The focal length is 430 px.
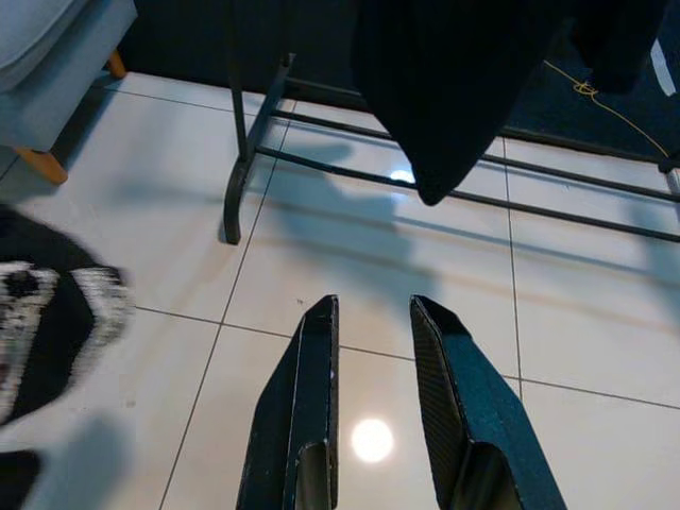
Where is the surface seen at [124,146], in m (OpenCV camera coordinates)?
(-0.496, -0.236, 0.985)

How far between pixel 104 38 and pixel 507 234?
954 millimetres

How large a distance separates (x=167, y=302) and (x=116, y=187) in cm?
30.8

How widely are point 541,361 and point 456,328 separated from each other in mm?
819

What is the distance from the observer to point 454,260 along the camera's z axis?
0.898 m

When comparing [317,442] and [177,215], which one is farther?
[177,215]

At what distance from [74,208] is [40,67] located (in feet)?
0.937

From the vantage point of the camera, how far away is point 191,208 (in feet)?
2.981

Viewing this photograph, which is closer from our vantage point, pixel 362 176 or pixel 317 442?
pixel 317 442

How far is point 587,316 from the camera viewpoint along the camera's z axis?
33.85 inches

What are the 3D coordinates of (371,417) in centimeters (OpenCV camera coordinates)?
(5.3, 28.5, 72.2)

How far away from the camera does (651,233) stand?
87.9cm

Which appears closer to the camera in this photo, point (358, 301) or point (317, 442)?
point (317, 442)

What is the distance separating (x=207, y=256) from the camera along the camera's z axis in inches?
33.61

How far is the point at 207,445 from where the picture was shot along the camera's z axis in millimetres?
674

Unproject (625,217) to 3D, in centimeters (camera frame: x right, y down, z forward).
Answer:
(68.0, -7.4, 101.5)

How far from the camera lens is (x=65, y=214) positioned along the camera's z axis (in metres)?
0.873

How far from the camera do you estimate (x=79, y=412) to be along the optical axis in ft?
2.229

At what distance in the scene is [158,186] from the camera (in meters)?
0.932

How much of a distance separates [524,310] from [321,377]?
34.10 inches

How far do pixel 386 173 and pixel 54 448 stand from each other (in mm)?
808
